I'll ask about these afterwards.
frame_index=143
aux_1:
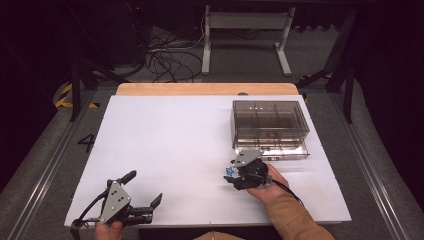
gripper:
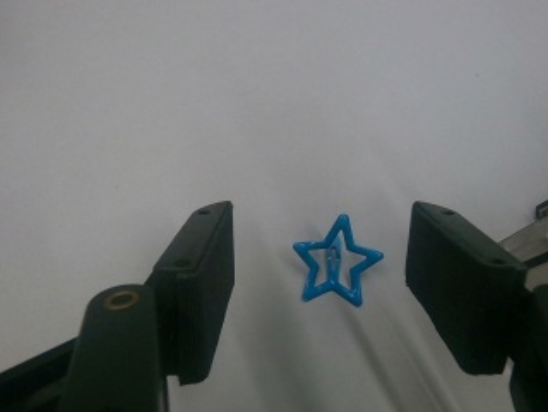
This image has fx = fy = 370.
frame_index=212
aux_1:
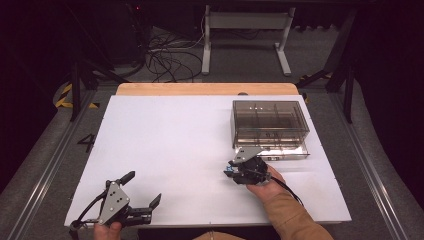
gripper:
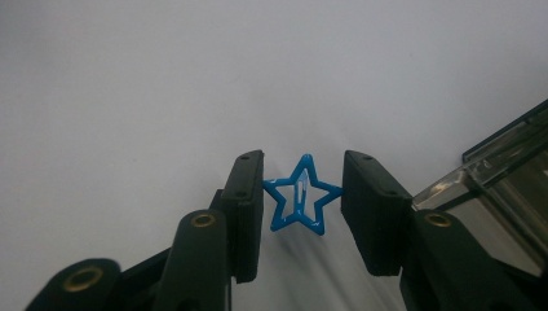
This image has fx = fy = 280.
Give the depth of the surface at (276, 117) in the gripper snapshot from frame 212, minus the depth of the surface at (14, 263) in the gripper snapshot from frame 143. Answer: 0.029 meters
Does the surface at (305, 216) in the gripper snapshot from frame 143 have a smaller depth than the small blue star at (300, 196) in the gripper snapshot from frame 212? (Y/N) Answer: N
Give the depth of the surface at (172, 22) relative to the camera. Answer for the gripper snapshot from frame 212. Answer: 0.177 meters
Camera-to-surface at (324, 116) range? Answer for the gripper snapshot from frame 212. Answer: 0.152 meters
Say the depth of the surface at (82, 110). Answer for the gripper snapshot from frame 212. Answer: 0.143 meters
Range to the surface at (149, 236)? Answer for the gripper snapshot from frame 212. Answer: 0.119 meters
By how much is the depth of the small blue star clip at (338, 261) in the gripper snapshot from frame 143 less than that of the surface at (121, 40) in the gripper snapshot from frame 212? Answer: 0.035 meters
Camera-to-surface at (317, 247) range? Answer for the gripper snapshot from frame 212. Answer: 0.122 meters
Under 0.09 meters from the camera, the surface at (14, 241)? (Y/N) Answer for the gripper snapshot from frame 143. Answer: N
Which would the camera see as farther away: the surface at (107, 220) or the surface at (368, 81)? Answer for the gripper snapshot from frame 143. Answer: the surface at (368, 81)
